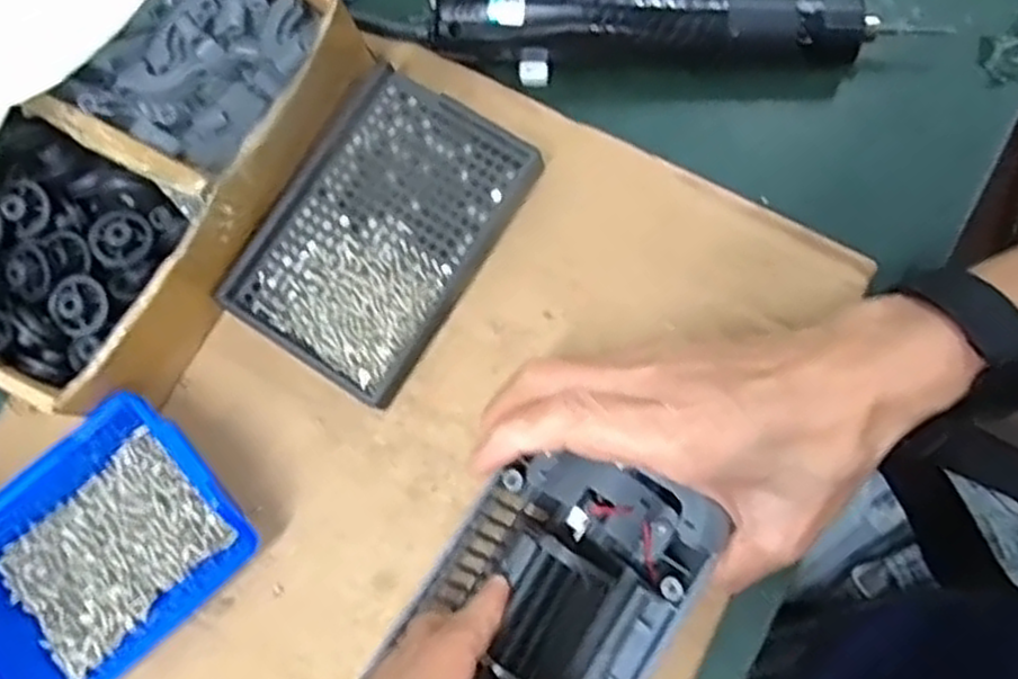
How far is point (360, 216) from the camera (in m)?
0.372
